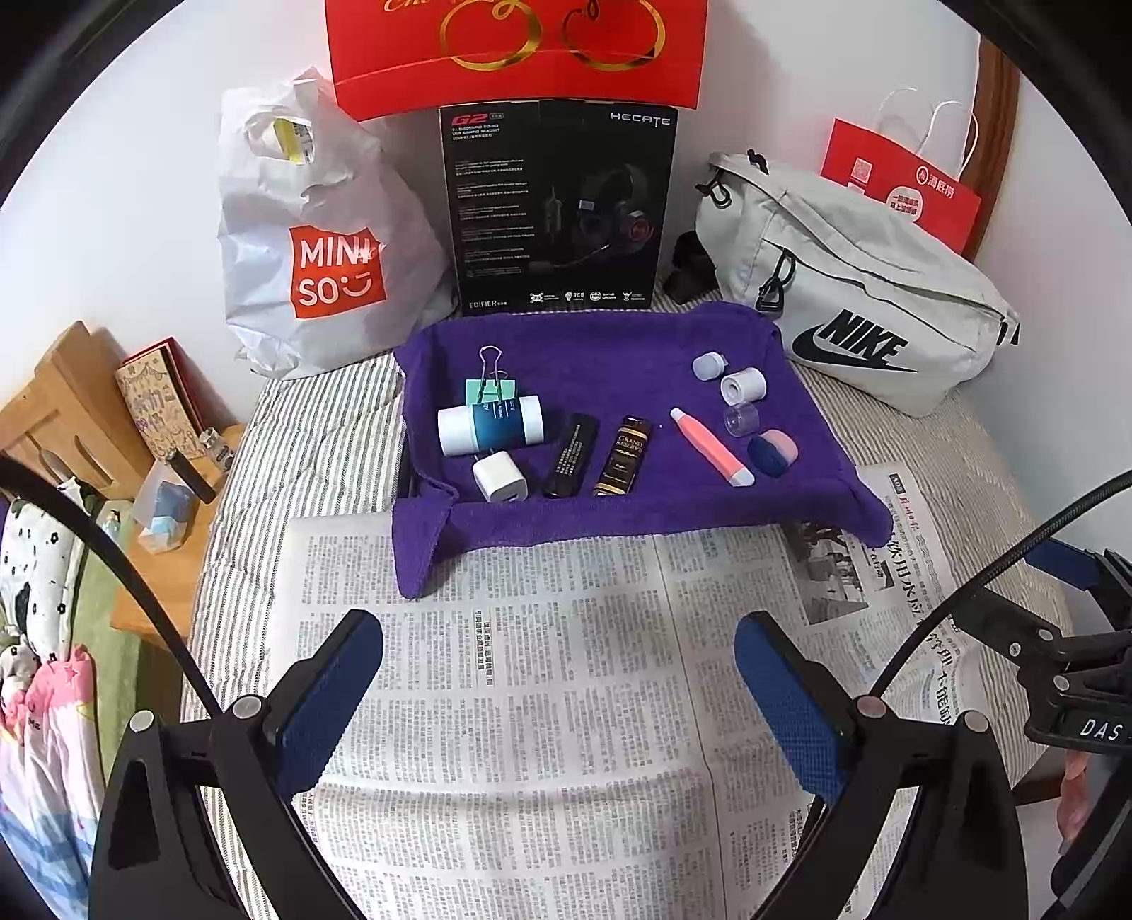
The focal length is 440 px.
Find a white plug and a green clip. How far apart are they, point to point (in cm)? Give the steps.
White plug: at (500, 478), depth ≈ 28.4 cm
Green clip: at (492, 387), depth ≈ 34.4 cm
Gap in the image plane ≈ 7.8 cm
Depth gap = 34.4 − 28.4 = 6.0 cm
Distance = √(gap in the image plane² + depth gap²) = √(7.8² + 6.0²) = 9.8 cm
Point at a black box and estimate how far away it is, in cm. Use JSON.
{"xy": [559, 204], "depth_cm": 34.3}
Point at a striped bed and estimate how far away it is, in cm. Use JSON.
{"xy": [233, 509], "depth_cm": 30.1}
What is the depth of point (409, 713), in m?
0.22
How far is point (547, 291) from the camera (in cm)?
42.4
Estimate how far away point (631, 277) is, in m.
0.42
